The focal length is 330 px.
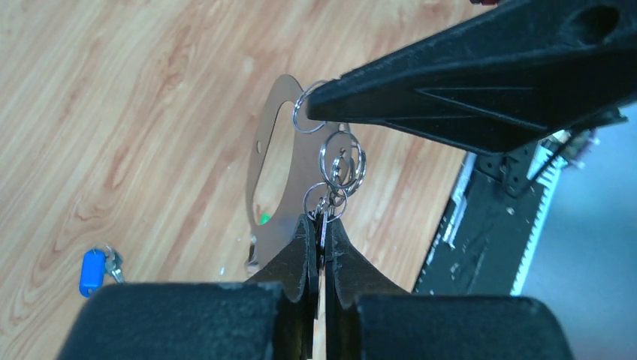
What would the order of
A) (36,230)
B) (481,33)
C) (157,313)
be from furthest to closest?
1. (36,230)
2. (481,33)
3. (157,313)

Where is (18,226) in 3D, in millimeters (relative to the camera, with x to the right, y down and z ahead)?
(-315, 44, 331)

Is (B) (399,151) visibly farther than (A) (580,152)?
No

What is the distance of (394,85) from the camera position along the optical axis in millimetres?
94

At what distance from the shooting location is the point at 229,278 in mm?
358

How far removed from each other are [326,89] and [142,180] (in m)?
0.32

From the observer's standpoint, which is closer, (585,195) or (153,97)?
(153,97)

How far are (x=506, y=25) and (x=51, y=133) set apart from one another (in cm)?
43.2

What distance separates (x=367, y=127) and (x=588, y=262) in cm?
34.6

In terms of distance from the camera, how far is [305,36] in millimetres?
404

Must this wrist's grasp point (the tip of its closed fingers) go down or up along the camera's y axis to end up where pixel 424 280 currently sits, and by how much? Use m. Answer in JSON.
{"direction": "down", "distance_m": 0.100}

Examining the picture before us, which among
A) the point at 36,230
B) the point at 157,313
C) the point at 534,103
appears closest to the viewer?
the point at 157,313

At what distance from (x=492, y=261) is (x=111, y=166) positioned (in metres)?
0.46

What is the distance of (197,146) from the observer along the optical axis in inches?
14.49

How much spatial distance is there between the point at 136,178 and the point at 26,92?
14.8 centimetres

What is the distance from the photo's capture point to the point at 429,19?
435 mm

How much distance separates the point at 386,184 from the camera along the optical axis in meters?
0.40

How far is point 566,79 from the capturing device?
0.09m

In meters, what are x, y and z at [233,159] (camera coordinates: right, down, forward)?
(-0.105, -0.027, 0.373)

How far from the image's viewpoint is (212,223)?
0.36 m

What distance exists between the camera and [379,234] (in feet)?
1.28

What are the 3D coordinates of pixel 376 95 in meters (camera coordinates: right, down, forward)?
(0.016, -0.027, 0.100)

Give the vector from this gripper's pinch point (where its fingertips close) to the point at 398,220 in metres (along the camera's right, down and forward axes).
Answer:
(0.092, 0.029, 0.247)

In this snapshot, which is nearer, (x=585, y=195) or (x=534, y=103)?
(x=534, y=103)

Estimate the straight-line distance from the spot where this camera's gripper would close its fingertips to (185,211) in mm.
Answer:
259

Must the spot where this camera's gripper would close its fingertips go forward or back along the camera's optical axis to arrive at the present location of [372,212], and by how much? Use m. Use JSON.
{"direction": "forward", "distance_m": 0.242}

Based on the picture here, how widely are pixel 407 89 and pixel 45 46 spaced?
43.8 centimetres
